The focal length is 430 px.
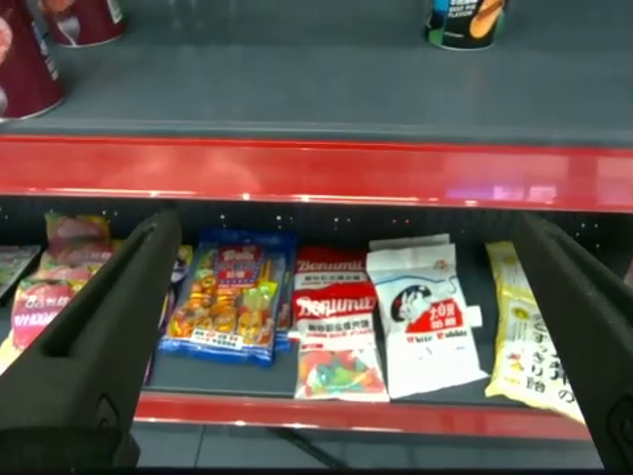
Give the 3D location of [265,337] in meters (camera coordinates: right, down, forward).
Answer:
(-0.071, 0.140, 0.600)

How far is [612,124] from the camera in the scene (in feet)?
0.918

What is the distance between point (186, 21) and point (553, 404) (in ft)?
2.022

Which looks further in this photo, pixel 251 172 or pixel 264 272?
pixel 264 272

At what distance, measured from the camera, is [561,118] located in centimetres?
28.8

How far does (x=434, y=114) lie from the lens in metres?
0.295

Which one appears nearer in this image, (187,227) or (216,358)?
(216,358)

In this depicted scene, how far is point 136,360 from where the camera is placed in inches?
3.72

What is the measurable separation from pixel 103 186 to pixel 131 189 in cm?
1.9

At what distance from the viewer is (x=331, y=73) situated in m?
0.343

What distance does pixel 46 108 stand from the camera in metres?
0.306

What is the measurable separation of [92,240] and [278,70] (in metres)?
0.561

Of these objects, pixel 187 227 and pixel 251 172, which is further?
pixel 187 227

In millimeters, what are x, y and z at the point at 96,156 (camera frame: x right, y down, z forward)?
(-147, -54, 289)

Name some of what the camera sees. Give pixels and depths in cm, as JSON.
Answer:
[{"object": "red rail", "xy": [293, 172], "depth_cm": 28.4}]

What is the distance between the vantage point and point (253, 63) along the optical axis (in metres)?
0.357

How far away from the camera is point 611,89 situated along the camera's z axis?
315 millimetres

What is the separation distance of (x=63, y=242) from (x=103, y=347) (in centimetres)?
77.6
